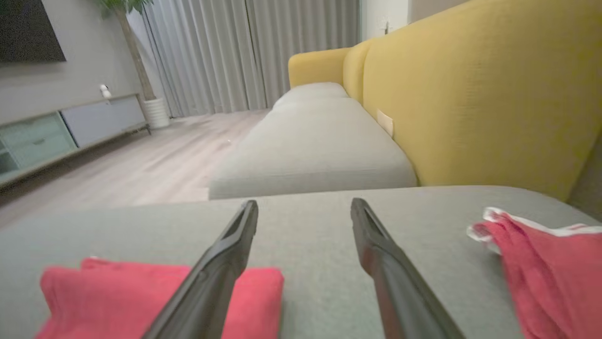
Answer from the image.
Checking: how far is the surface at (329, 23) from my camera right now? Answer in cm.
About 308.5 centimeters
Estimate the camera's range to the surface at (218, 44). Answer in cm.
About 325.8 centimeters
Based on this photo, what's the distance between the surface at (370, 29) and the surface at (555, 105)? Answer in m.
About 2.599 meters
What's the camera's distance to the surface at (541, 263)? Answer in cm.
About 17.5 centimeters
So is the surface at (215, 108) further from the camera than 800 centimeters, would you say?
No
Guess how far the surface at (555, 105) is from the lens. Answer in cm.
About 39.2 centimeters
